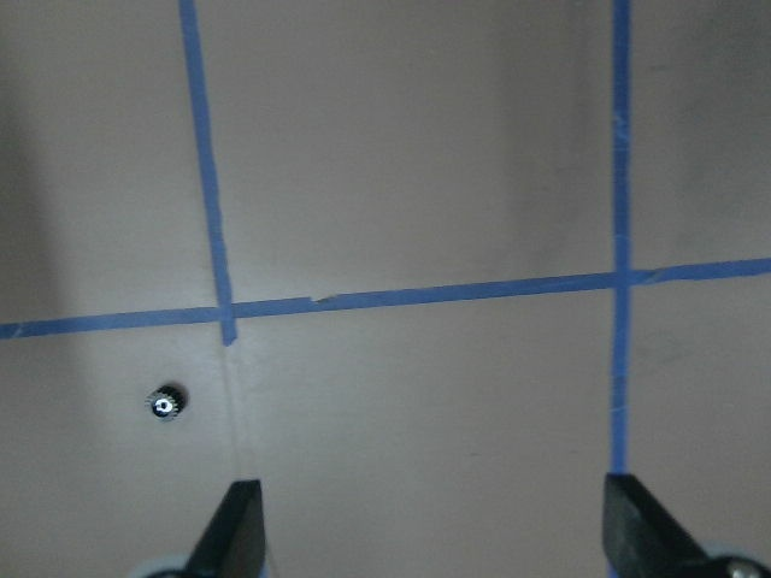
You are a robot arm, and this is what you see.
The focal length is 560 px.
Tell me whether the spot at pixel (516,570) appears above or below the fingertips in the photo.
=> below
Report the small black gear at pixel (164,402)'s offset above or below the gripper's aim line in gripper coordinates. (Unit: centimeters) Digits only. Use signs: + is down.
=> 3.9
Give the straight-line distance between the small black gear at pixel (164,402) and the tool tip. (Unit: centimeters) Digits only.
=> 26.0
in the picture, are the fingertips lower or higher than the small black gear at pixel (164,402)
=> lower
